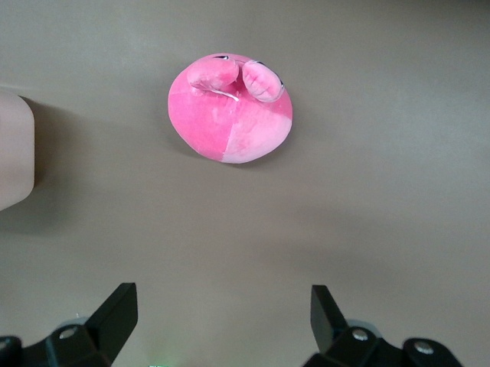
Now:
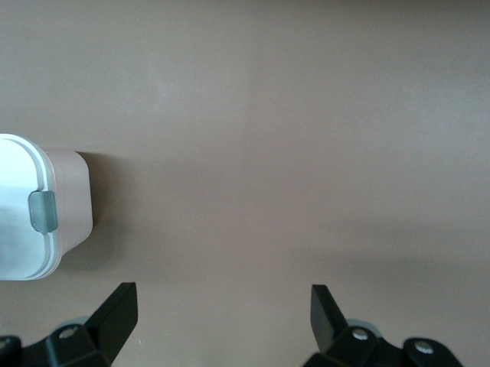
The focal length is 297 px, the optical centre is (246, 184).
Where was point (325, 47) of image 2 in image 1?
[321, 30]
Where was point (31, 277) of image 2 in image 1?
out of view
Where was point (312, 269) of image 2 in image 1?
[270, 259]
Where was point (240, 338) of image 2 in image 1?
[186, 321]
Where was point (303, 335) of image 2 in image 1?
[251, 323]
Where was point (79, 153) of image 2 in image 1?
[24, 99]
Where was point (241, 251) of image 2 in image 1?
[199, 232]
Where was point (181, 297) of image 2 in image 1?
[128, 273]
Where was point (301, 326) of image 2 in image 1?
[250, 314]
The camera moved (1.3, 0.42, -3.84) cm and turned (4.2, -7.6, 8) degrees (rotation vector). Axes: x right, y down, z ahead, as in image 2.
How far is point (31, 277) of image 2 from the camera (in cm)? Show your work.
Match in image 1: out of view, so can't triangulate
Depth by eye ≈ 48.1 cm
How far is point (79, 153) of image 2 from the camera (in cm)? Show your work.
Match in image 1: (24, 99)
Lens distortion: small
Without the rotation = (24, 99) rotated by (-4.2, 7.6, -8) degrees = (76, 154)
Disparity in x = 76 − 79 = -3 px, too small to triangulate
Depth by eye ≈ 60.5 cm
